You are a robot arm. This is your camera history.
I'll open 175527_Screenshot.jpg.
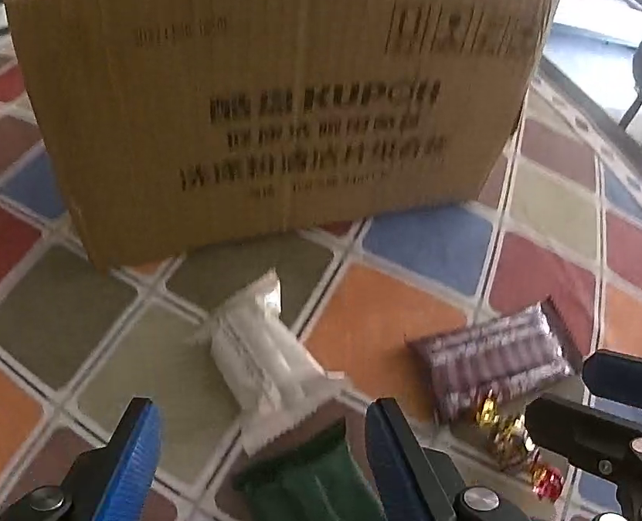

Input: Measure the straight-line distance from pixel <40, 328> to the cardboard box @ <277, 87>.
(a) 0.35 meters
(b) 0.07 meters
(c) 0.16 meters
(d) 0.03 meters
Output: c
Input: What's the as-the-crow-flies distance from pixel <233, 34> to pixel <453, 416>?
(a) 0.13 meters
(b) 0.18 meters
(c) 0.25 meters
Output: b
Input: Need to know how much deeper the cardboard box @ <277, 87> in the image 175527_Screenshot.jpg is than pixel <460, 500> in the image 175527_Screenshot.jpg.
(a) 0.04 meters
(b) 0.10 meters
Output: b
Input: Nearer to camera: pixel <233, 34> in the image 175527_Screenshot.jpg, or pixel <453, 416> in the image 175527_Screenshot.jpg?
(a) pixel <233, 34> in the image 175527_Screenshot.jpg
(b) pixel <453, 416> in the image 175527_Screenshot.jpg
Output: a
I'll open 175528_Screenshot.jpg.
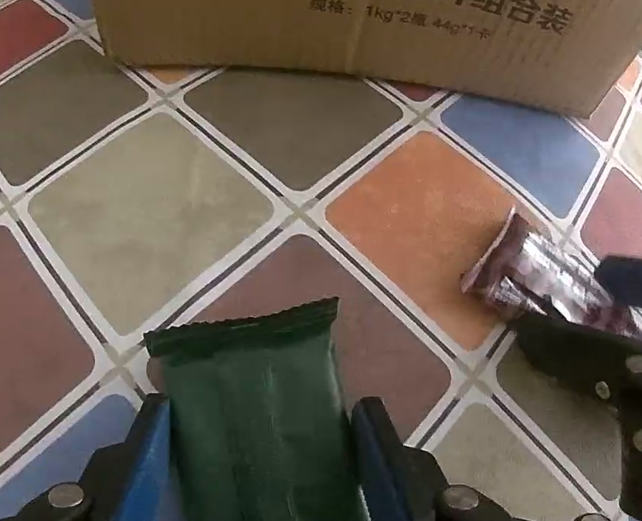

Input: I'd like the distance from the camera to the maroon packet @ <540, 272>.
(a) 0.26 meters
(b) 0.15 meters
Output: b
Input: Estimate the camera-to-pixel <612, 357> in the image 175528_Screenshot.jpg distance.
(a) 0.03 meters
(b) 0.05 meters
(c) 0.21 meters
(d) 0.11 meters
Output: d
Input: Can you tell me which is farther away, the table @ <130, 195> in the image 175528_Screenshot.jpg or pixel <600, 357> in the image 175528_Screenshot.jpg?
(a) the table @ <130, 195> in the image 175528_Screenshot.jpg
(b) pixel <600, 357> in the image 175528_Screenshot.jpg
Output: a
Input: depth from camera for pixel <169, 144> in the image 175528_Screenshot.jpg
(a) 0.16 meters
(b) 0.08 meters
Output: a
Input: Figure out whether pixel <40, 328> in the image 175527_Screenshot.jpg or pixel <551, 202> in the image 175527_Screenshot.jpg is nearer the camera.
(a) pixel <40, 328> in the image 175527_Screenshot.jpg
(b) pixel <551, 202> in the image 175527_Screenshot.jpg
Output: a
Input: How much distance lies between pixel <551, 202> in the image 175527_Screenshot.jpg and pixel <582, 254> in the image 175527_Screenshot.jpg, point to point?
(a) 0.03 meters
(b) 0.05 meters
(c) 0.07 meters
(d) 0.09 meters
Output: b
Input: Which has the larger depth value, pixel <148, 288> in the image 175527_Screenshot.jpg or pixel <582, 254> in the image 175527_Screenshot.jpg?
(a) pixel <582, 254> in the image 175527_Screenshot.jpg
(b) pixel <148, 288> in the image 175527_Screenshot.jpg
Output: a
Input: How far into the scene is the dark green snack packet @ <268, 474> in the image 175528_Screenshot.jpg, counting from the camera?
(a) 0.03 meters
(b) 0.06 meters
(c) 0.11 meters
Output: c
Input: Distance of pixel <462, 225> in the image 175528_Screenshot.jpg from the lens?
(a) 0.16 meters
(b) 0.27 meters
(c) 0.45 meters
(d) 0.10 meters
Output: a
